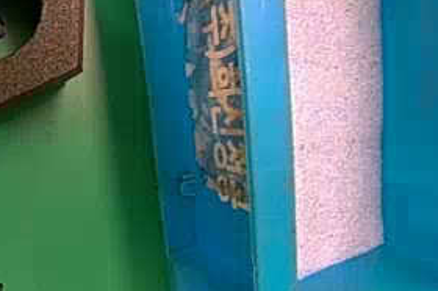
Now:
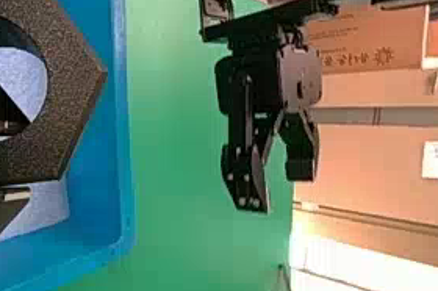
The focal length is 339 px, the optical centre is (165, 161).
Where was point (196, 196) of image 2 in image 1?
out of view
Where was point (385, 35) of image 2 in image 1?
out of view
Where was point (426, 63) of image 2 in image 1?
out of view
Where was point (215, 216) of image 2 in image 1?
out of view
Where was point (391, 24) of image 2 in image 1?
out of view
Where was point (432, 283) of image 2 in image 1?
out of view
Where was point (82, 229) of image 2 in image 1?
[417, 263]
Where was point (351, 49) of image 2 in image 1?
out of view
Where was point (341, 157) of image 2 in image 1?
out of view
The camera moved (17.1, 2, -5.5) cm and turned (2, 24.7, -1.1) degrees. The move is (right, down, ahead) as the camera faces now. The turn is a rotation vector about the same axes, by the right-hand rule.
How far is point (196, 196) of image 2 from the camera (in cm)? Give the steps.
Match in image 1: out of view, so can't triangulate
Depth by eye ≈ 63.7 cm
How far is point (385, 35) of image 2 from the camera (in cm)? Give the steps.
Match in image 1: out of view, so can't triangulate
Depth by eye ≈ 207.1 cm
